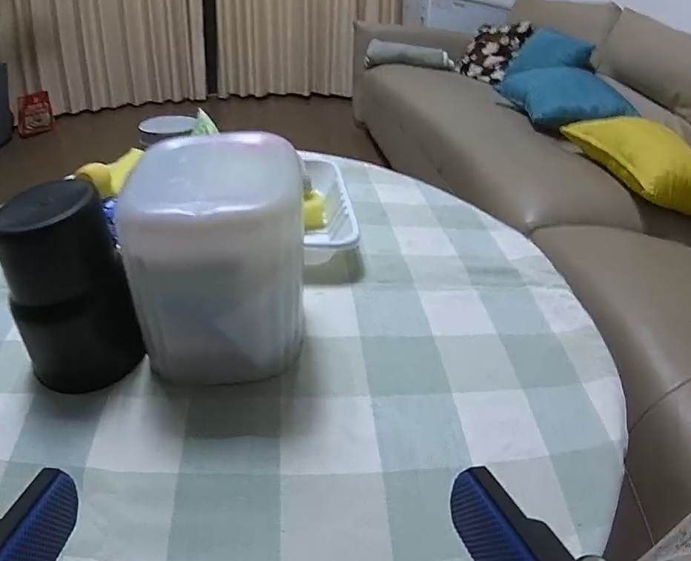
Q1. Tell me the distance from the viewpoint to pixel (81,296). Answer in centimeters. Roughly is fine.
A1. 22 centimeters

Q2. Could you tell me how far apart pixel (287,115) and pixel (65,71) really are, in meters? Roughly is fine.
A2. 1.56 meters

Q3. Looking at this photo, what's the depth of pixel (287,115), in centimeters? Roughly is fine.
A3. 243 centimeters

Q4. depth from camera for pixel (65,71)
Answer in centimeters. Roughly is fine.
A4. 238 centimeters

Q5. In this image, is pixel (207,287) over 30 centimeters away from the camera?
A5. Nope

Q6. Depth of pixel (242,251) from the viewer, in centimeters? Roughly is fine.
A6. 20 centimeters

